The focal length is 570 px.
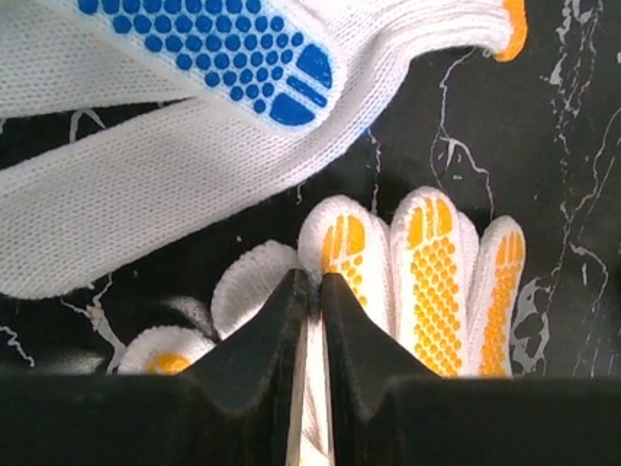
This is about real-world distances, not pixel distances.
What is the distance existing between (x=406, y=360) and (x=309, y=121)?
72 millimetres

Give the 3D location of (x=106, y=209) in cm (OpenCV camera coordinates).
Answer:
(-4.6, -0.5, 12.8)

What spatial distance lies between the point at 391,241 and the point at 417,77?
0.161ft

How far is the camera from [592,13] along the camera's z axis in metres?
0.197

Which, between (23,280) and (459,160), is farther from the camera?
(459,160)

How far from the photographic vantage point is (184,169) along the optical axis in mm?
134

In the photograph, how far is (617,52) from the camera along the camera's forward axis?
0.687 ft

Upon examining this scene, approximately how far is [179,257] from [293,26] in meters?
0.063

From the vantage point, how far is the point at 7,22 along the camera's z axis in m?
0.106

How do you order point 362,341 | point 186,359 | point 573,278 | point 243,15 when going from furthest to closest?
point 573,278, point 186,359, point 243,15, point 362,341

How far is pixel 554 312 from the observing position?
0.776ft

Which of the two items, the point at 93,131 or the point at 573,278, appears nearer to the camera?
the point at 93,131

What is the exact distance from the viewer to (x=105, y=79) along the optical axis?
118 millimetres

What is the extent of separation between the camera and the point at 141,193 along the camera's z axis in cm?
13.1

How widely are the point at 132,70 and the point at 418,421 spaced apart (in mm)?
108

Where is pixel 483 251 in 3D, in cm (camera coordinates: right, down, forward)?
(5.8, 0.6, 18.9)

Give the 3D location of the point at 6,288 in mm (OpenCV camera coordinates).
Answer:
(-65, 12, 121)

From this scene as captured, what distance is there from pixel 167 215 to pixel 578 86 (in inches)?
6.15

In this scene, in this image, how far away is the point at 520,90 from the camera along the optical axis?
0.189 meters

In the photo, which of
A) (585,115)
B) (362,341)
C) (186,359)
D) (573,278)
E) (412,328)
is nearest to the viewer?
(362,341)

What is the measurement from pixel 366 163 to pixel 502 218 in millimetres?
59

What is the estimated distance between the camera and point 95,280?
13.6 cm

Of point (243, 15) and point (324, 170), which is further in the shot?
point (324, 170)
